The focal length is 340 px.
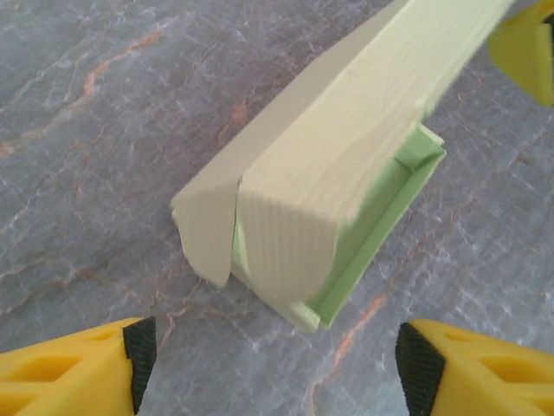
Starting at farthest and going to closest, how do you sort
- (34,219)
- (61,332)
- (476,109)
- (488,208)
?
(476,109) → (488,208) → (34,219) → (61,332)

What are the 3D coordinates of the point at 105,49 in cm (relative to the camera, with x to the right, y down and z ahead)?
(-13.2, -12.5, 26.7)

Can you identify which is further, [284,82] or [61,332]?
[284,82]

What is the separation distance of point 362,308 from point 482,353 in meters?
0.16

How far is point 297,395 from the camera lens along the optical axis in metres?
0.20

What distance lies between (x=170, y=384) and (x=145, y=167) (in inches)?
5.48

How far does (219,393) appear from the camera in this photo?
19.4cm

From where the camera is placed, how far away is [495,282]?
0.781 feet

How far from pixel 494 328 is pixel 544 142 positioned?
0.561 feet

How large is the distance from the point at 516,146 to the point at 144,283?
1.013ft

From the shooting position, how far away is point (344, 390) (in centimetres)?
20.3

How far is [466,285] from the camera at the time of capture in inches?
9.25

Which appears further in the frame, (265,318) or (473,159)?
(473,159)

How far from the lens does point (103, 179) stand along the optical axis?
0.23m

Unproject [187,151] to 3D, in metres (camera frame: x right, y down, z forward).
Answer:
(-0.061, -0.041, 0.245)

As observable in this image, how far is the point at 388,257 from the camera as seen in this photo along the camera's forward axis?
23.5cm

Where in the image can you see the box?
(330, 174)

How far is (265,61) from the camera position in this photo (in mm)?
282
